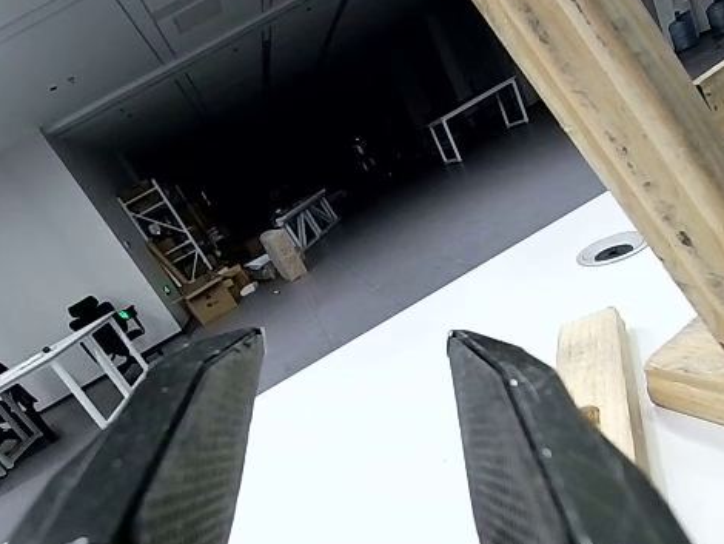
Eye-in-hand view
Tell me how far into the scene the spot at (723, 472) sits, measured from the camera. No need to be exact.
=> about 183 mm
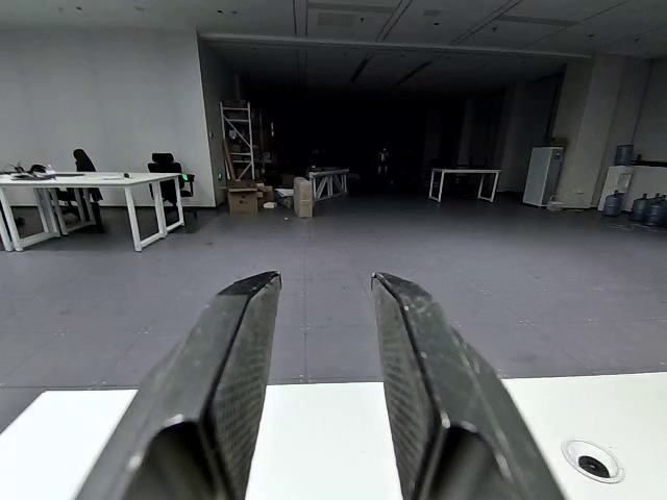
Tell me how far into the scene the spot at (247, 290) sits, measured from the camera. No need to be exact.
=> about 77 mm
